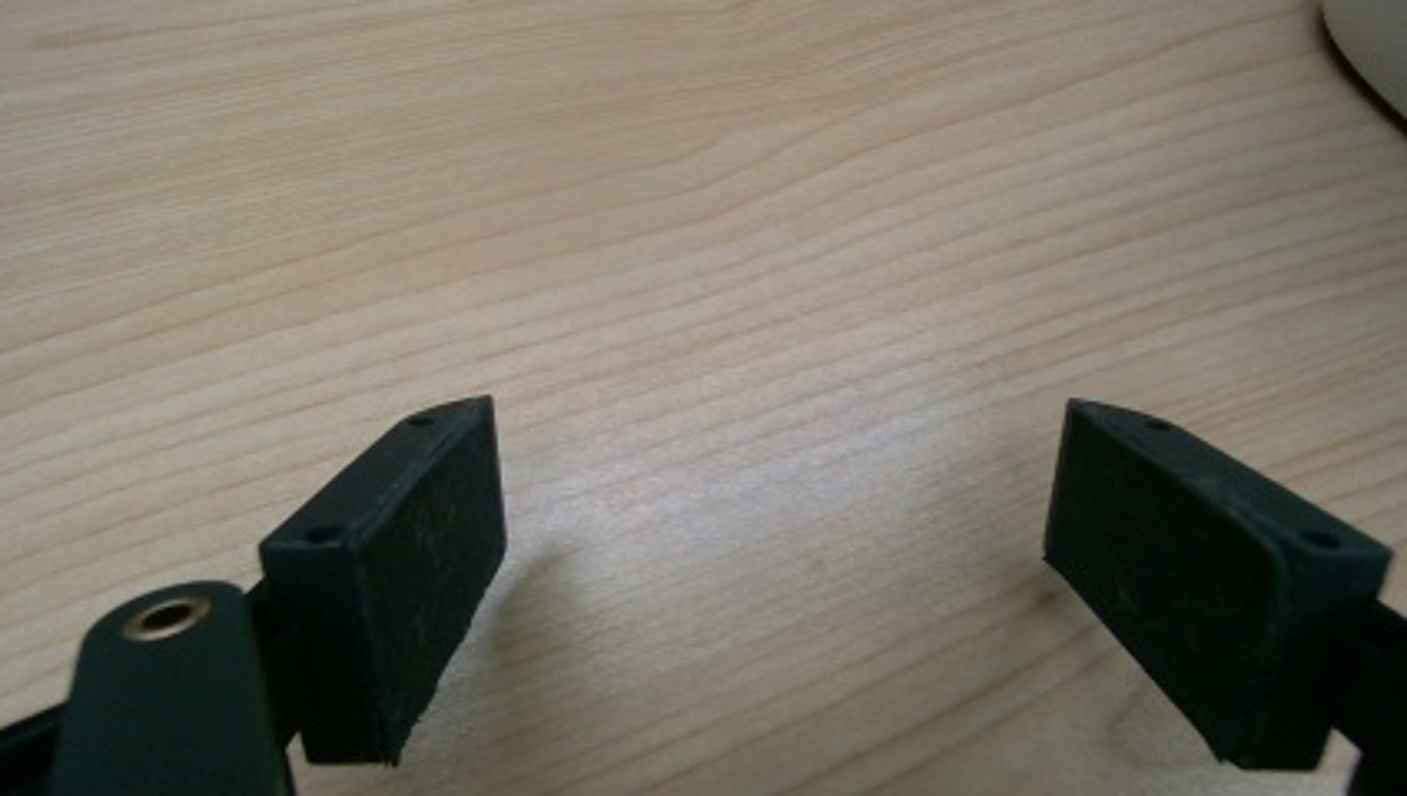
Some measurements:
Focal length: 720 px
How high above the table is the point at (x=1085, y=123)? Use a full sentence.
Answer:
Measured up from the table, the point at (x=1085, y=123) is at 0.0cm.
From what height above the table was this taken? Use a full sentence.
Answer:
The camera is 10.6cm above the table.
